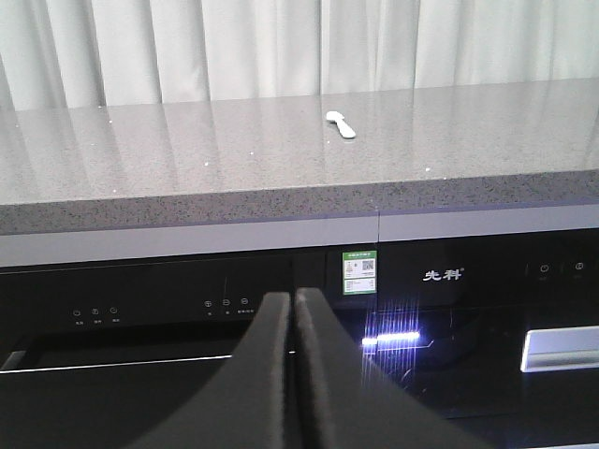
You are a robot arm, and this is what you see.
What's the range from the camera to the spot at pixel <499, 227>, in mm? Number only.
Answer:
603
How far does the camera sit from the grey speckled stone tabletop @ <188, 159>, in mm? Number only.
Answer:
698
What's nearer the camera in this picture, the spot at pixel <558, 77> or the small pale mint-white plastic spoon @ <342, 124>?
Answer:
small pale mint-white plastic spoon @ <342, 124>
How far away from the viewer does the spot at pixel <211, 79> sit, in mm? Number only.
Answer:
1142
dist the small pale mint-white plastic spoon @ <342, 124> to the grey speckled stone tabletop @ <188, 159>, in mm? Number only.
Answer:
274
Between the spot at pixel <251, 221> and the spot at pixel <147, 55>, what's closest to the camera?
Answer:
spot at pixel <251, 221>
